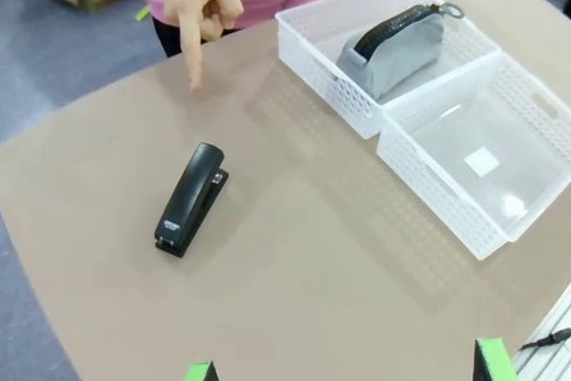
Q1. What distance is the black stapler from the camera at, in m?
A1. Somewhere near 0.471 meters.

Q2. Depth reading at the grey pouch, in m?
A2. Its depth is about 0.622 meters.

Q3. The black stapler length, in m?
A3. 0.121 meters, roughly.

